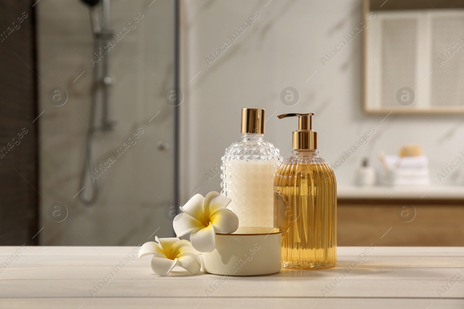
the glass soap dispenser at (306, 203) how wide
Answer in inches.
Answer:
I'd estimate 2.8 inches.
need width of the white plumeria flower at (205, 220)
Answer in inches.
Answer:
I'd say 2.9 inches.
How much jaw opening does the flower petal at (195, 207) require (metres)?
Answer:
0.025 metres
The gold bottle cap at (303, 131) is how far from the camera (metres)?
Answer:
Estimated at 0.688 metres.
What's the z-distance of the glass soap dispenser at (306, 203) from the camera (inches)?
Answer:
Estimated at 26.1 inches.
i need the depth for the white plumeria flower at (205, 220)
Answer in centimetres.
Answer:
That's 65.5 centimetres.
